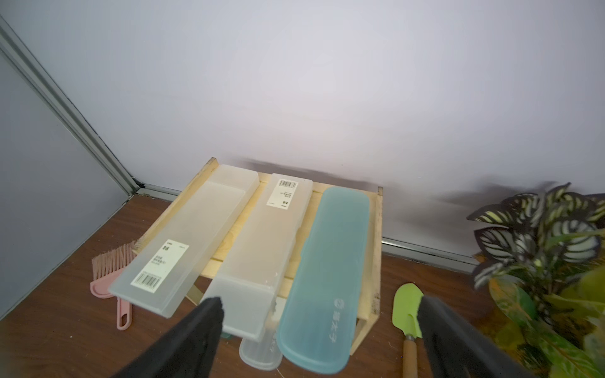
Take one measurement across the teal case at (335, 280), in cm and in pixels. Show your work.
Real size ≈ 7.9 cm
Endpoints: (296, 271), (361, 287)
Size in the image = √((361 - 296)² + (287 - 271)²) = 67 px
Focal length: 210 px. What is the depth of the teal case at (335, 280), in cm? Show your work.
Depth = focal length · real size / size in the image = 210 · 7.9 / 67 = 24.8 cm
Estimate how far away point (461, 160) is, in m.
0.354
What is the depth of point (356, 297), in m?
0.245
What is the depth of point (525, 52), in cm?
25.1
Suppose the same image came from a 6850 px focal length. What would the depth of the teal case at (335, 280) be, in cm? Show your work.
Depth = focal length · real size / size in the image = 6850 · 7.9 / 67 = 807.7 cm
